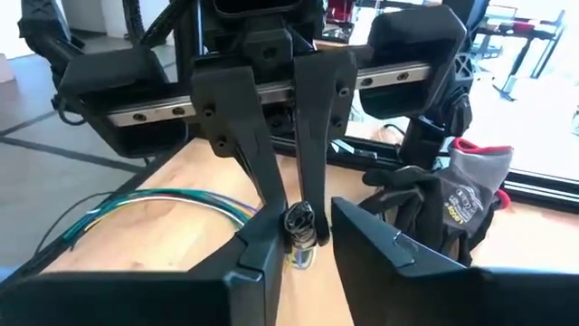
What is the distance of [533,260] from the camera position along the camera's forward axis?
314 millimetres

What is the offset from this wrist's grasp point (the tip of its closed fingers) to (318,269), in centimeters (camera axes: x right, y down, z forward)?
(1.6, 8.4, 17.4)

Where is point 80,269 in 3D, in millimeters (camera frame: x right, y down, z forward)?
(-189, 95, 262)

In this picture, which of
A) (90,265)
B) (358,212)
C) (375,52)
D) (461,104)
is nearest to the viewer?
(358,212)

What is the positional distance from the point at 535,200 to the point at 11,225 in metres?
1.612

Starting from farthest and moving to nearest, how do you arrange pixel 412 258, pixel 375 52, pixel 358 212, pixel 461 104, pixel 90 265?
pixel 461 104 > pixel 90 265 > pixel 375 52 > pixel 358 212 > pixel 412 258

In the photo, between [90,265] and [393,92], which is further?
[90,265]

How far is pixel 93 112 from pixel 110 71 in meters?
0.022

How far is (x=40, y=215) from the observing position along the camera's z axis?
3.898 feet

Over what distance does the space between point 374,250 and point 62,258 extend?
0.313 metres

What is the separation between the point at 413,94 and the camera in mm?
181

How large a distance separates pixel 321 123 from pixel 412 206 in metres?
0.187

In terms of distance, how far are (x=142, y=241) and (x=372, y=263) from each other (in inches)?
11.21

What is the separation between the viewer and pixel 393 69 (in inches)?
6.43

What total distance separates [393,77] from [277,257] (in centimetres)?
13.1

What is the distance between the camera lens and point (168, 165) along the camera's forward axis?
404mm

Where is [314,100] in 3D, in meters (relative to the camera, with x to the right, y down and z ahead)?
(0.010, -0.028, 0.132)

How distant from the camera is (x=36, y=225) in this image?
1143 mm

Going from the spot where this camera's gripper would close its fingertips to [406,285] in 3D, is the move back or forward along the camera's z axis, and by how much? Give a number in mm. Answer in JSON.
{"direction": "back", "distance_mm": 56}

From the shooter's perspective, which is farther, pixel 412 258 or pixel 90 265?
pixel 90 265

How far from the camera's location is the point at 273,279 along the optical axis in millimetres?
70

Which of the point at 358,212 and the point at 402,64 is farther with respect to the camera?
the point at 402,64

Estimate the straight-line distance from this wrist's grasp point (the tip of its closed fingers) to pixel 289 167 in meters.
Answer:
0.316

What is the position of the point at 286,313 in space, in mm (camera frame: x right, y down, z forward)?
(-4, 125, 244)

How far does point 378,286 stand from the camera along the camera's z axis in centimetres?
6.5

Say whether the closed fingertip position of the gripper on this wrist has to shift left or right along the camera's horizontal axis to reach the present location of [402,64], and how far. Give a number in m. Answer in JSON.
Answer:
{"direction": "right", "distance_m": 0.052}

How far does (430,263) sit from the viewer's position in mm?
60
